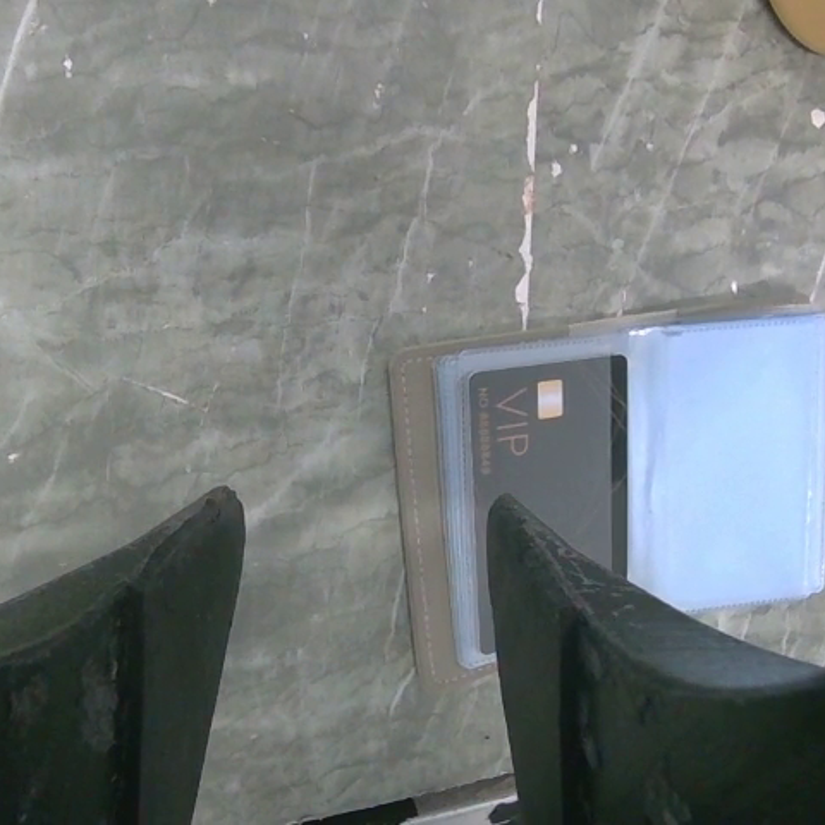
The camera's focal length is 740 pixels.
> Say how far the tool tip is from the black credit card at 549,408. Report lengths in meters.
0.086 meters from the fingertips.
